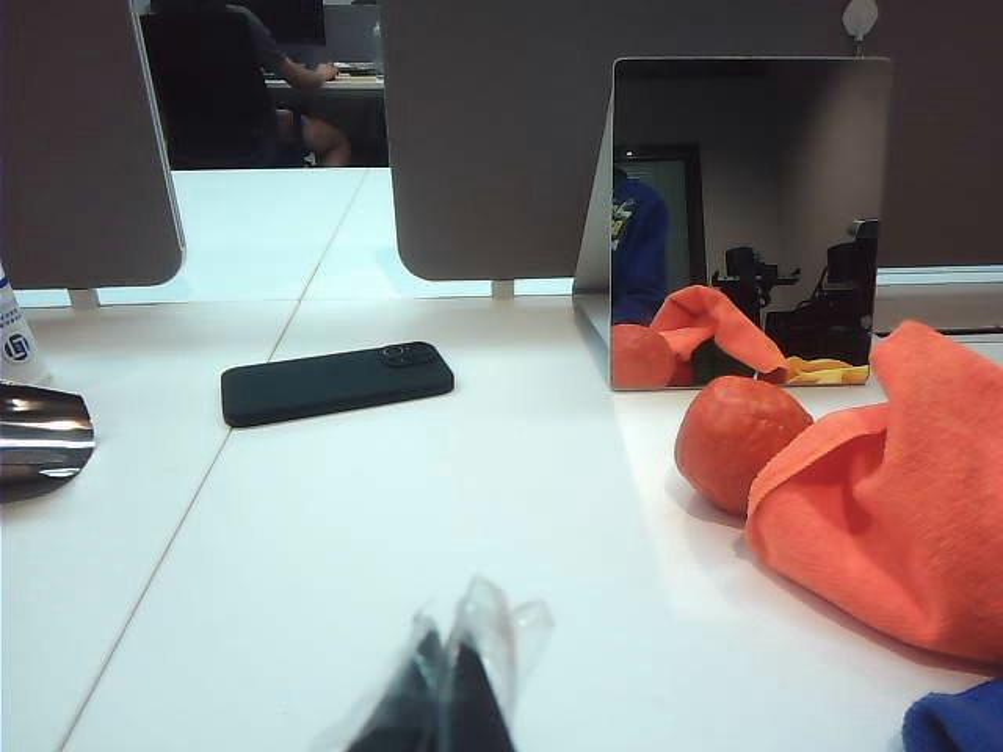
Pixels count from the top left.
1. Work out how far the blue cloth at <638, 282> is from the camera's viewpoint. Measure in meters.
0.517 meters
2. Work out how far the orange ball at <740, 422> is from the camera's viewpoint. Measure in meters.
0.363 meters
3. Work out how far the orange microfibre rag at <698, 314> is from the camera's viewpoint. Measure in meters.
0.525 meters
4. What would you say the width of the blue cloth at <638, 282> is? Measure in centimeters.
3.9 centimeters
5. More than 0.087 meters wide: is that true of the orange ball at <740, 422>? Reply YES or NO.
NO
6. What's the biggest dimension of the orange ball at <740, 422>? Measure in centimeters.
6.9 centimeters
